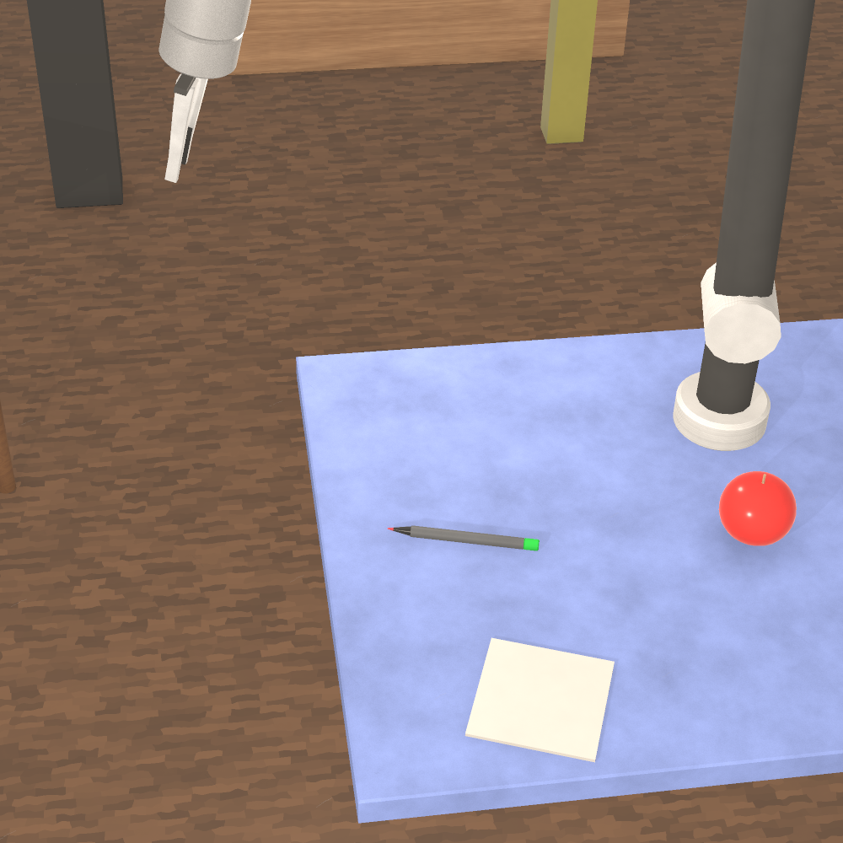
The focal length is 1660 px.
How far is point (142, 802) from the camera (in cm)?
208.5
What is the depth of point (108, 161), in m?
3.032
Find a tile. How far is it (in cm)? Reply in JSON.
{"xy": [541, 700], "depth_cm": 141.0}
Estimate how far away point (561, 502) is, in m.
1.601
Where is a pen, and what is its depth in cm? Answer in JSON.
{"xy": [469, 537], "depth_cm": 154.8}
